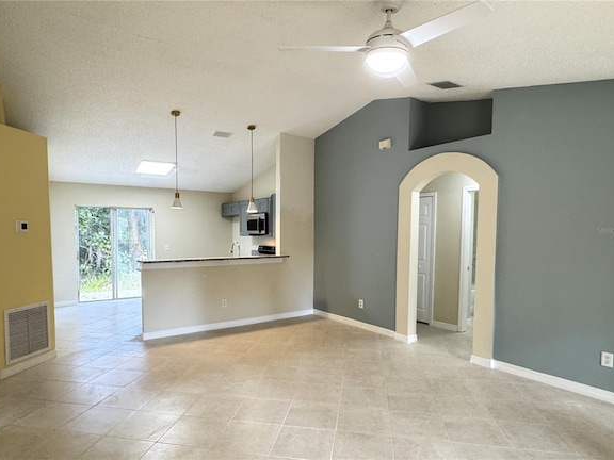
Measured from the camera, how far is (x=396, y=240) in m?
4.59

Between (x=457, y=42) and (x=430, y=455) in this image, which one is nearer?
(x=430, y=455)

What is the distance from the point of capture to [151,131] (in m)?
4.64

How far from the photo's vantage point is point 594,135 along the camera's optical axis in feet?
10.1

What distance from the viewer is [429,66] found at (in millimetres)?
3382

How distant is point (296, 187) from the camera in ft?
18.2

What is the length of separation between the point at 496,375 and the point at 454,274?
1.79 meters

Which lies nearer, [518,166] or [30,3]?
[30,3]

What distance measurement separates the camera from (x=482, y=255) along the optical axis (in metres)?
3.74

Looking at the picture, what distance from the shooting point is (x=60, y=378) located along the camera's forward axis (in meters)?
3.22

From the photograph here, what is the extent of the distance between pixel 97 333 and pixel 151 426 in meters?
2.81

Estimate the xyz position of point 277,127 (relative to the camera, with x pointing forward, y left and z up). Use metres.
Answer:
(5.06, 0.45, 1.57)

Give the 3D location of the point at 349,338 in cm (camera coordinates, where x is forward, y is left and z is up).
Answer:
(457, -57, -147)

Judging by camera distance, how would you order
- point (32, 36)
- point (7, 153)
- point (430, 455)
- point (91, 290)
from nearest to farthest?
point (430, 455)
point (32, 36)
point (7, 153)
point (91, 290)

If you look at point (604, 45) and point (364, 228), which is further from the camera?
point (364, 228)

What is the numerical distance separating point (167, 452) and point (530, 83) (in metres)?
4.45

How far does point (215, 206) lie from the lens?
26.0 ft

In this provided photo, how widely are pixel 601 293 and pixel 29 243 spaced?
563cm

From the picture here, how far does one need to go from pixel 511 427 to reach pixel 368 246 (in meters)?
2.76

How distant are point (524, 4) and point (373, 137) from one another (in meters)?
2.61

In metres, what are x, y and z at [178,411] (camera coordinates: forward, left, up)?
(2.67, 1.05, -1.48)

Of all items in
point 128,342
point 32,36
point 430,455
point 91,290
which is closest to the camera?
point 430,455

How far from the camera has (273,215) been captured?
6.44m
